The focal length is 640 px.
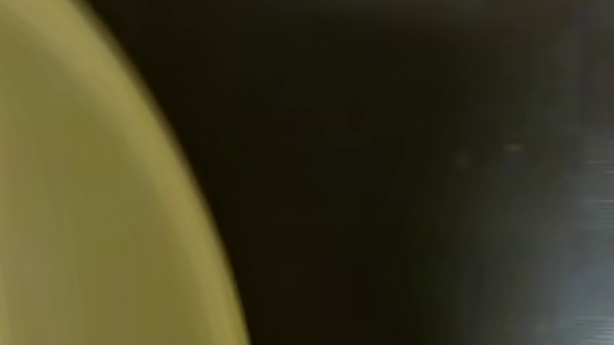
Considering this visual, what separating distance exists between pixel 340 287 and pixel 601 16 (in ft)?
0.158

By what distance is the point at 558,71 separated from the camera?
0.280 ft

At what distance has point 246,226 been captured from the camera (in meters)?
0.093

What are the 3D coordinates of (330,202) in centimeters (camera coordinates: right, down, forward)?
(0.3, 0.4, 9.2)

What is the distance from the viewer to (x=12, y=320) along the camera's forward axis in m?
0.097

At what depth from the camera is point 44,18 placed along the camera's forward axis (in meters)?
0.094

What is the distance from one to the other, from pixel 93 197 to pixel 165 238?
0.013 meters

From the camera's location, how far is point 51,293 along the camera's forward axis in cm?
9.5

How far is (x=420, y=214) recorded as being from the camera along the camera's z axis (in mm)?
90

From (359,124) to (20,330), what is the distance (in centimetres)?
6.2

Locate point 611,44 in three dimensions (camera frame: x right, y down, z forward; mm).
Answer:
(37, -16, 84)

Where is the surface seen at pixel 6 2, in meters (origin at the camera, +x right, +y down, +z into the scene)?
(-0.045, -0.025, 0.094)

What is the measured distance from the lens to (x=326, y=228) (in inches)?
3.62

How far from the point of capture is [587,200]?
0.086m

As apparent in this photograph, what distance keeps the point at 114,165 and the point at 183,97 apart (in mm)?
14

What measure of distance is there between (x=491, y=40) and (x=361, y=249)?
0.106 ft

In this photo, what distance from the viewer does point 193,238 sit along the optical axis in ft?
0.304
